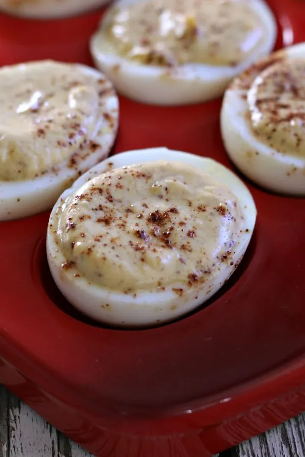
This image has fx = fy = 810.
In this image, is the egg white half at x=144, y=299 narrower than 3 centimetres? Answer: Nope.
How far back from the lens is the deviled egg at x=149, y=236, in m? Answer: 0.198 metres.
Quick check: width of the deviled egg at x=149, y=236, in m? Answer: 0.042 metres.
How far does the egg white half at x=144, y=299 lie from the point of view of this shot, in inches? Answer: 7.6 inches.
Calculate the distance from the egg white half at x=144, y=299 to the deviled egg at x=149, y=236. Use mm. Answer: 16 millimetres.
